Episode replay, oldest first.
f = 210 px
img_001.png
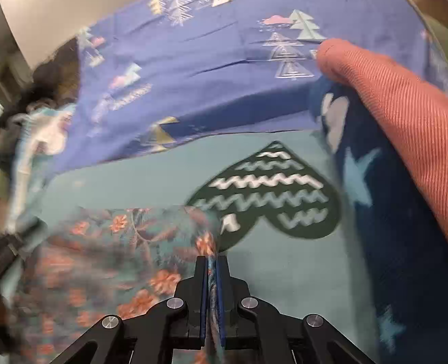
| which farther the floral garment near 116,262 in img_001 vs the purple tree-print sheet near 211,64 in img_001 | purple tree-print sheet |
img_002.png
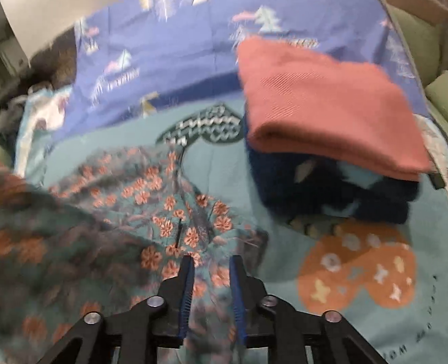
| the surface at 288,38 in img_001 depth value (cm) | 43.2 |
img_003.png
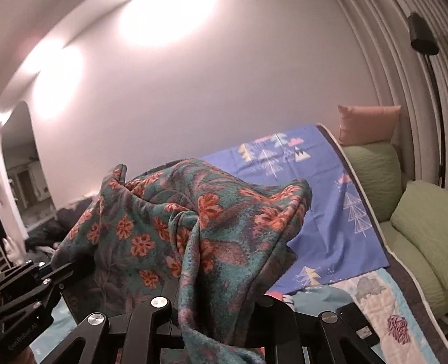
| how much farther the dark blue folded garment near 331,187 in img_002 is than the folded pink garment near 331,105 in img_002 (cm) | 4.2 |
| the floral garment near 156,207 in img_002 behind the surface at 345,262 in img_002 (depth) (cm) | 6.3 |
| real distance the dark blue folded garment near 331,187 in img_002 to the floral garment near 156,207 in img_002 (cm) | 17.6 |
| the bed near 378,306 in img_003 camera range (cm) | 40.8 |
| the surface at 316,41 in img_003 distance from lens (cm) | 96.2 |
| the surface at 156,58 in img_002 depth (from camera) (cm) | 60.9 |
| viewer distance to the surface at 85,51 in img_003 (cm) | 110.1 |
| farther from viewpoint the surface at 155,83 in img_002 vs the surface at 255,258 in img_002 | surface at 155,83 in img_002 |
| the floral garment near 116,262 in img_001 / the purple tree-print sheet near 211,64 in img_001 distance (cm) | 48.2 |
